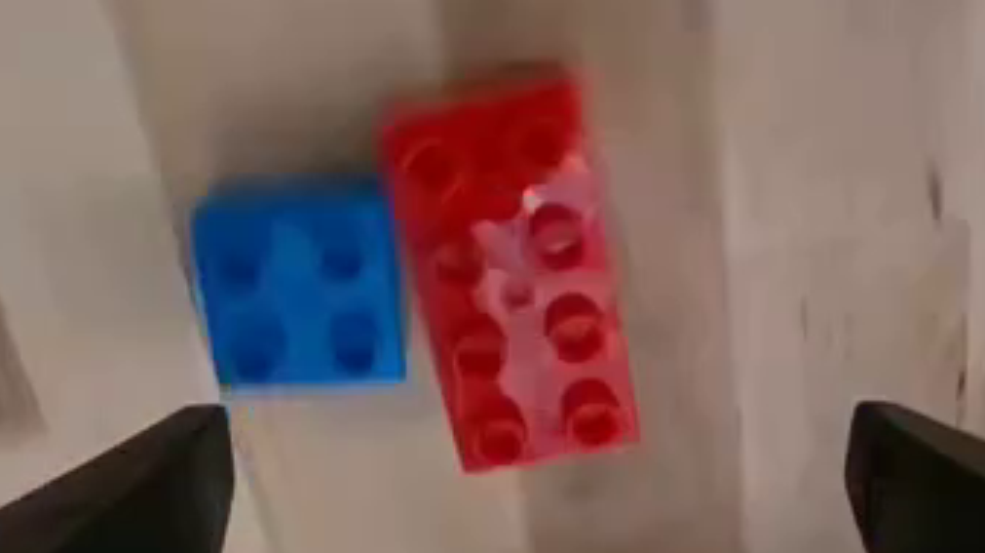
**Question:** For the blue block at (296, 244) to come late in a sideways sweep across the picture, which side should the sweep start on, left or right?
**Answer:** Right.

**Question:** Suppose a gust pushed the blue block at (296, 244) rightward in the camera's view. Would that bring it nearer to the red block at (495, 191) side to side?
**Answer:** Yes.

